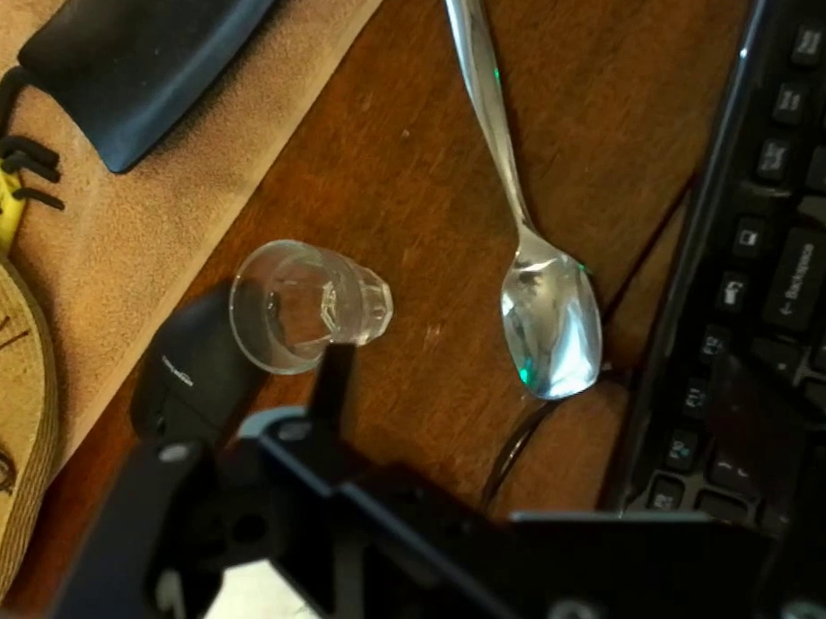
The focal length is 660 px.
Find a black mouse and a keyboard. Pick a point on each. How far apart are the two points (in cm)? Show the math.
Black mouse: at (199, 382), depth ≈ 30.9 cm
Keyboard: at (821, 276), depth ≈ 21.7 cm
Difference across the image ≈ 23.8 cm
Depth difference = 30.9 − 21.7 = 9.2 cm
Total distance = √(difference across the image² + depth difference²) = √(23.8² + 9.2²) = 25.5 cm
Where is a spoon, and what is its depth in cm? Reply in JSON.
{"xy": [550, 317], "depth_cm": 25.7}
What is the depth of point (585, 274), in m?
0.256
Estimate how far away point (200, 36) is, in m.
0.313
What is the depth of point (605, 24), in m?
0.263
